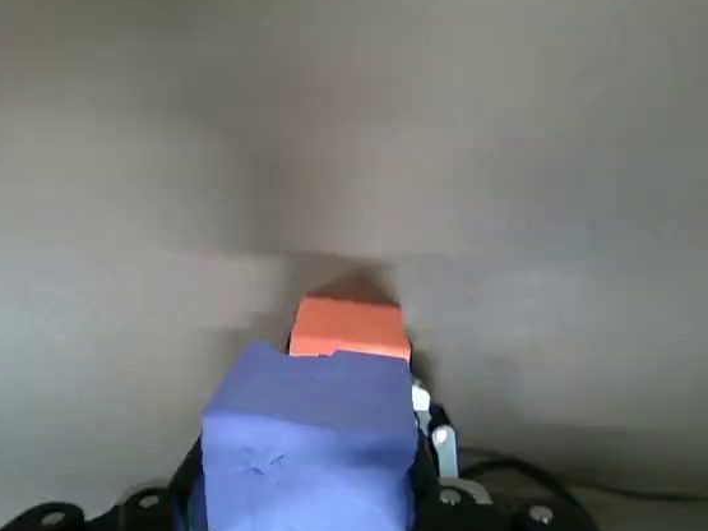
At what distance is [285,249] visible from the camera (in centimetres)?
28.7

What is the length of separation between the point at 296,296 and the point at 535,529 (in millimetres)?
211

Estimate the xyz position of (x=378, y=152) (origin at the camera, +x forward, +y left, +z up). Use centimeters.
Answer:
(26.9, -1.3, 6.1)

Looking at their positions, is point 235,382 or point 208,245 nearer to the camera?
point 235,382

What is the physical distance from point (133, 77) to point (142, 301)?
0.13m

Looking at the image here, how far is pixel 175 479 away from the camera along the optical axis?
117 millimetres

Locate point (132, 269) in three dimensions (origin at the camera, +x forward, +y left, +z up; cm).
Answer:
(29.3, 13.4, -0.3)

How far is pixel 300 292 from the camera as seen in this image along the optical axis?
11.57 inches

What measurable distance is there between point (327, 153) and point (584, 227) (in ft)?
0.49

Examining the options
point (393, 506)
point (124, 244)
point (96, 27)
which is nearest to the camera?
point (393, 506)

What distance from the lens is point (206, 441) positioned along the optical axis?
0.12 metres

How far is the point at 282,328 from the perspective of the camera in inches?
11.84

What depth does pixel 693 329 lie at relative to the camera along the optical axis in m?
0.29

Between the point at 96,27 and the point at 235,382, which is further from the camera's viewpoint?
the point at 96,27

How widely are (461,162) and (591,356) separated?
143 mm

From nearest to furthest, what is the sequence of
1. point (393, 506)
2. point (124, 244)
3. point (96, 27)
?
point (393, 506), point (96, 27), point (124, 244)

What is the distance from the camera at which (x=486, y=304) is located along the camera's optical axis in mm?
292

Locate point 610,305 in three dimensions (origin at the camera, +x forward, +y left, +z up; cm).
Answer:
(29.0, -15.0, -2.4)

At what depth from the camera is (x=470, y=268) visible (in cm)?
28.6

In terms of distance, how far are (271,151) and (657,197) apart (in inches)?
8.36

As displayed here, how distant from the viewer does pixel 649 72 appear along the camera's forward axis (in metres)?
0.25

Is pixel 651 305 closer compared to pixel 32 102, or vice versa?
pixel 32 102

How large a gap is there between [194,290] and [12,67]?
0.15 meters
